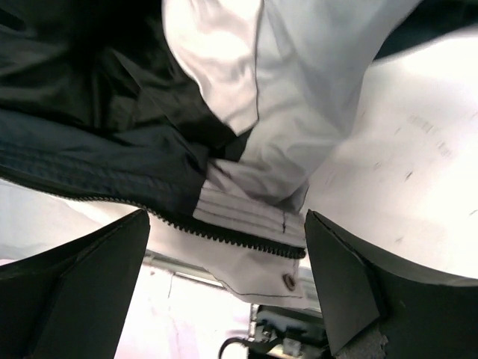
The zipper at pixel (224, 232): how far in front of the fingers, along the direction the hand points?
7 millimeters along the approach axis.
